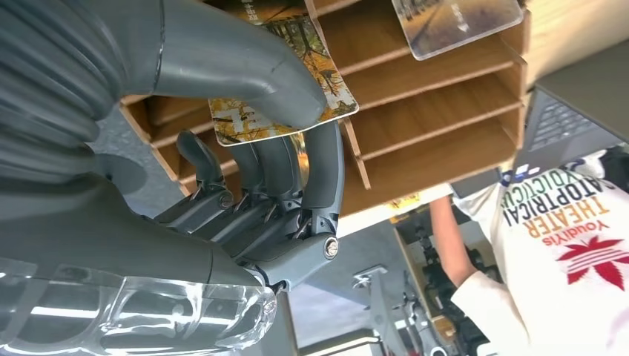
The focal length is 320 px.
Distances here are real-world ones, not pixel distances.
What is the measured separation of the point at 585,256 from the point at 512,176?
12.54 inches

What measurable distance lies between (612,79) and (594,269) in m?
0.542

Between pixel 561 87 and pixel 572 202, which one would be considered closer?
pixel 561 87

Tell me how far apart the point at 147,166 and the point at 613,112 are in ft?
4.780

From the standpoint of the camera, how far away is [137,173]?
4.497ft

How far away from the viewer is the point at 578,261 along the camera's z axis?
674 millimetres

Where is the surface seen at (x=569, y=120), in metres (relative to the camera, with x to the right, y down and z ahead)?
(0.344, -0.083, 0.425)

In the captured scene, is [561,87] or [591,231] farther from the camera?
[591,231]

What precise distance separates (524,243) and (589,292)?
0.142 metres

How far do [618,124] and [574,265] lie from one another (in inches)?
21.66

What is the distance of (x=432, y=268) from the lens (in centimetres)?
203.7

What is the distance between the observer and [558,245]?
2.299 feet

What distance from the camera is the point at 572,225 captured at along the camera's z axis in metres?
0.706

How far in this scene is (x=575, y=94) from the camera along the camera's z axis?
12.21 inches

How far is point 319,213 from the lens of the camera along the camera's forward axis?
14.0 cm

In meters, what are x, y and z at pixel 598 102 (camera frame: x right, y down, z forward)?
(0.264, -0.074, 0.293)

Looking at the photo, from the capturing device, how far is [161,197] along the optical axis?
155.8cm

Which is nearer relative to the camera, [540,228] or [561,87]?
[561,87]

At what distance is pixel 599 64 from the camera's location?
1.049 ft

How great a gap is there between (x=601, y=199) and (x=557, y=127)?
42.2 centimetres

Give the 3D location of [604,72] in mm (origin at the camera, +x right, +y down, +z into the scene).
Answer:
(286, -108, 311)
